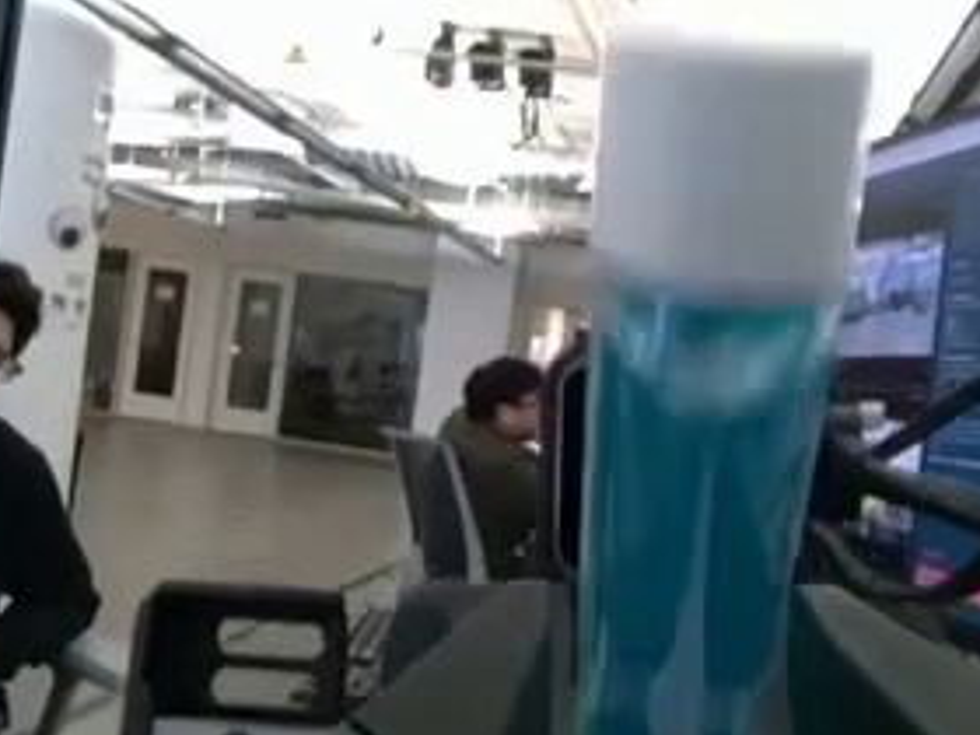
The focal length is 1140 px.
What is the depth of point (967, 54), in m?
3.16
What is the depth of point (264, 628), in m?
0.20
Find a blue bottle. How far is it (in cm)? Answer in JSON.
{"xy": [729, 162], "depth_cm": 8.4}
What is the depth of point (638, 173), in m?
0.09
